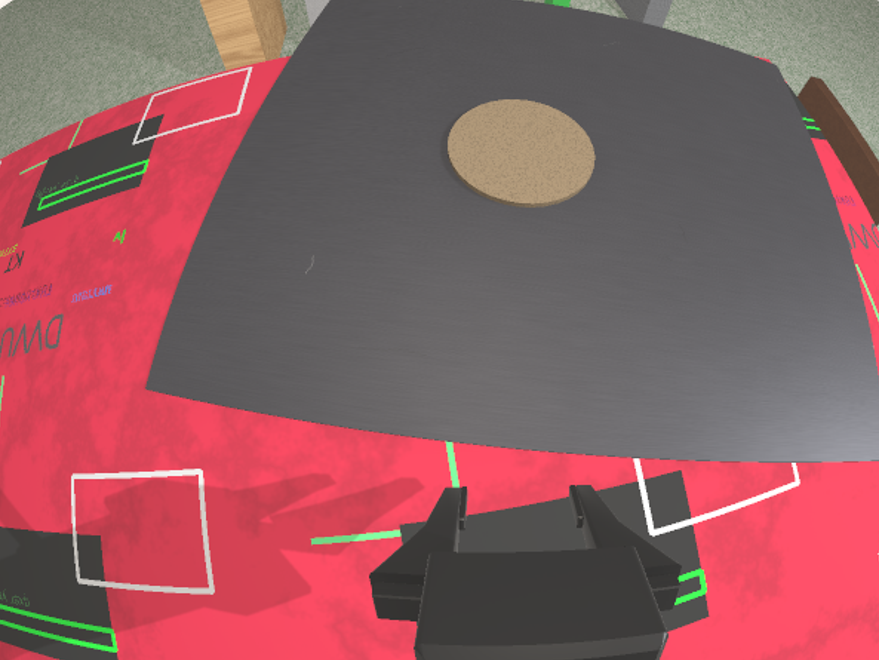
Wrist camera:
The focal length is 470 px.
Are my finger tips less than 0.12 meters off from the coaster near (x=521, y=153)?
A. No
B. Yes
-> A
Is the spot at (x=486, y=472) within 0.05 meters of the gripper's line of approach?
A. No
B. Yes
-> B
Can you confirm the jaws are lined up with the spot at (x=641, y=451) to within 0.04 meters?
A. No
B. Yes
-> A
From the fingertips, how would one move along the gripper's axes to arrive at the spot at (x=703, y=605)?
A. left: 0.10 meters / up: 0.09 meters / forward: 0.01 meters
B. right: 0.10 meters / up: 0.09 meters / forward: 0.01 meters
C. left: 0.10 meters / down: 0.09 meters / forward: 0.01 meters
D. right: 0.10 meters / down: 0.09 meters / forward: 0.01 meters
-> D
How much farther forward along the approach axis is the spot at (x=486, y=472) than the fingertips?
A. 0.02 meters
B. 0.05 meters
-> B
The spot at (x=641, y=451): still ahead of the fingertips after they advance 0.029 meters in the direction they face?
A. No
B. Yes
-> B
